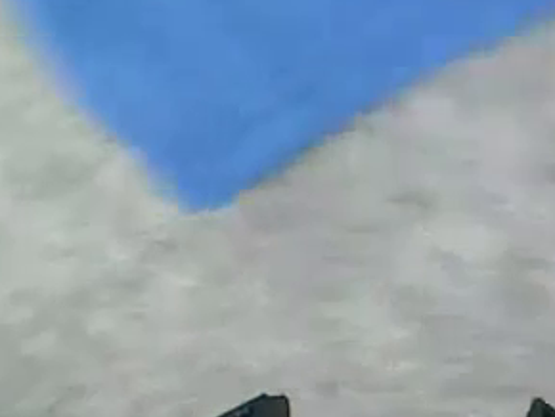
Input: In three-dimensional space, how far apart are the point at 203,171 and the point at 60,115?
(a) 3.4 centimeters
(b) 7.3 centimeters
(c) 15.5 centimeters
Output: a
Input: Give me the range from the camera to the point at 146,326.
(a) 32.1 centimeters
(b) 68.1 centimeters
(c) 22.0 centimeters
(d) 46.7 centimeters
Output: c
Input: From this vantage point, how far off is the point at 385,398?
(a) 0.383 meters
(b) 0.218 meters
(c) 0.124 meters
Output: b
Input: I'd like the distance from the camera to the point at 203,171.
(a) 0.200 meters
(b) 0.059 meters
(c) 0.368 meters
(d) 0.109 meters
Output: a
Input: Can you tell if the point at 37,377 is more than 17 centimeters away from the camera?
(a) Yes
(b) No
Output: a
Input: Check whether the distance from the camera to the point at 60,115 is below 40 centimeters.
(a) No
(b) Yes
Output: b
